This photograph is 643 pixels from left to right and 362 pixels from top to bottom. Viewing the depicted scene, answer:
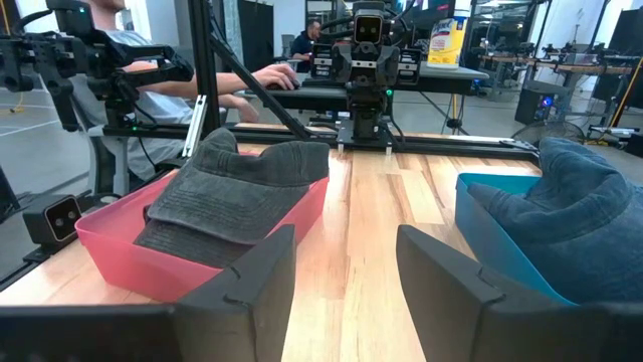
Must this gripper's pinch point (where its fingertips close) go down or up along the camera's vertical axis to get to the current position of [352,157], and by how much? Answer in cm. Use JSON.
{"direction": "up", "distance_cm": 7.4}

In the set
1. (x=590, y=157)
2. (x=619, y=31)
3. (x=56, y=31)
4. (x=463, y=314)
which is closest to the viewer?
(x=463, y=314)

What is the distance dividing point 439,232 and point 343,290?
177 mm

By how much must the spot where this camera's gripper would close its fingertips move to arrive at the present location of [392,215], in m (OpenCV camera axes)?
(0.097, 0.029, 0.366)

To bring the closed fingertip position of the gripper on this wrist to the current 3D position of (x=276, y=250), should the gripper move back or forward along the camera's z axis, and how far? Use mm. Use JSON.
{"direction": "back", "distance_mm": 26}

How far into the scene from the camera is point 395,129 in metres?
0.821

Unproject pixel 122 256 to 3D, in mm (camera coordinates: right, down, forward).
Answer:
(-179, 67, 294)

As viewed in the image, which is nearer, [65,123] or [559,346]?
[559,346]

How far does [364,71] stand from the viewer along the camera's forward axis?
1.788 ft

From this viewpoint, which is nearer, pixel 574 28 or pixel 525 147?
pixel 525 147

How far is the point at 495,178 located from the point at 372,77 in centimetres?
25.5

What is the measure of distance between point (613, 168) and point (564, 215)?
0.075 metres

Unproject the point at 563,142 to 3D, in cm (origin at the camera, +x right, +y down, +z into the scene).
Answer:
(28.7, -4.8, 37.8)

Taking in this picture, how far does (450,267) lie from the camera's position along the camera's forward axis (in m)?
0.074

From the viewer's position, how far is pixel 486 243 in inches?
13.94

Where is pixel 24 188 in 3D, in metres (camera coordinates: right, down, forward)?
(-2.193, 0.042, 2.394)

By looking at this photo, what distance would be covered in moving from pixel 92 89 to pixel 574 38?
553.1 centimetres

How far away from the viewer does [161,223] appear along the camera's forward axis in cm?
30.2

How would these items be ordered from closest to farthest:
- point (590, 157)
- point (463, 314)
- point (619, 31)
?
point (463, 314), point (590, 157), point (619, 31)

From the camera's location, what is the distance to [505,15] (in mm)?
4404

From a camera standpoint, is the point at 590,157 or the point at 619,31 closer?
the point at 590,157

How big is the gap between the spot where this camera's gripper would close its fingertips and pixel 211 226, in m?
0.222

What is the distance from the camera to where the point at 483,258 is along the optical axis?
1.197 feet

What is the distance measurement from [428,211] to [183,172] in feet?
1.139

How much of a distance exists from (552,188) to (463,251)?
0.400ft

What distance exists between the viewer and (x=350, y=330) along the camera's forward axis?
0.286m

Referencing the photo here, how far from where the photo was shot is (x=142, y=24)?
405.0 centimetres
